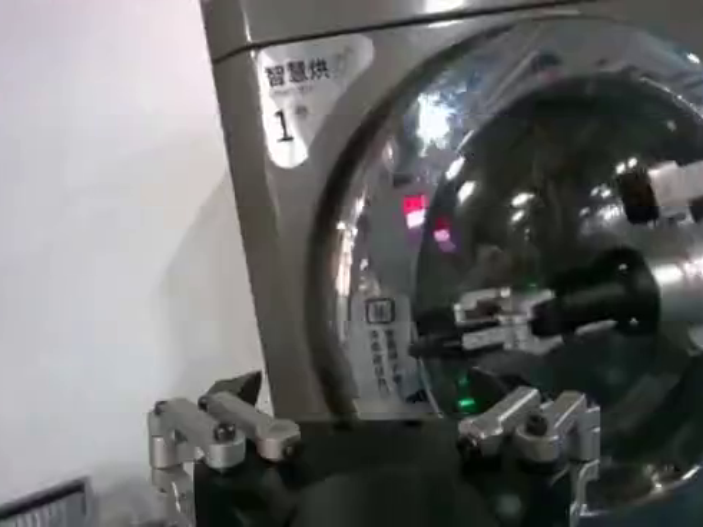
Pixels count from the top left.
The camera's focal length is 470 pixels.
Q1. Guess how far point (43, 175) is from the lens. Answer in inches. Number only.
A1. 41.7

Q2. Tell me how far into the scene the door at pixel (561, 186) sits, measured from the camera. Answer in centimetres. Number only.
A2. 51.6

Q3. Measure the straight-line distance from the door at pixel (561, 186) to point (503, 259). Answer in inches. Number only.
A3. 4.0

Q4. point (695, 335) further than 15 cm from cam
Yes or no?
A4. Yes

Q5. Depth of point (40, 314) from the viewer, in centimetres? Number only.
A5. 107.0

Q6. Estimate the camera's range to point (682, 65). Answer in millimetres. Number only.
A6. 472

